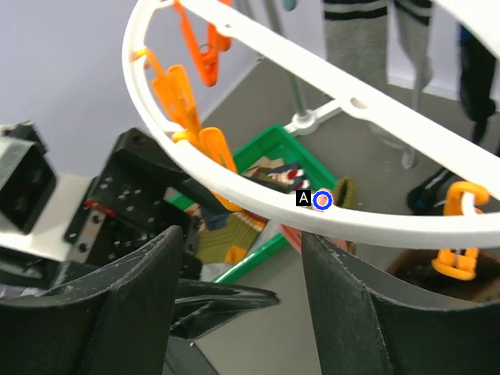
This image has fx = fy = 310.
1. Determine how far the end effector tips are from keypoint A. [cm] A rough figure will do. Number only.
4
